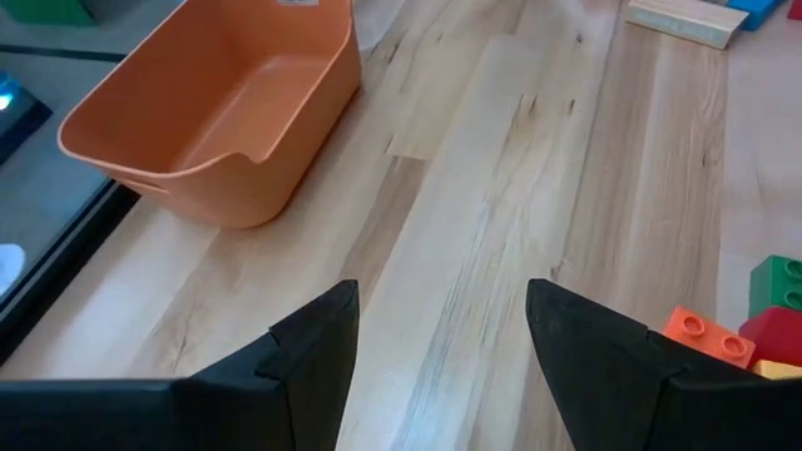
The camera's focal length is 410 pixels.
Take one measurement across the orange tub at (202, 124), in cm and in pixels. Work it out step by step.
Real size ≈ 15.4 cm
Edge pixels: (147, 40), (319, 146)
Size in pixels = √((319 - 147)² + (146 - 40)²) = 202 px
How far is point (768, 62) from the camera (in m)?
0.27
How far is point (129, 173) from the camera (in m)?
0.22
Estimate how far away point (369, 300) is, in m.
0.24
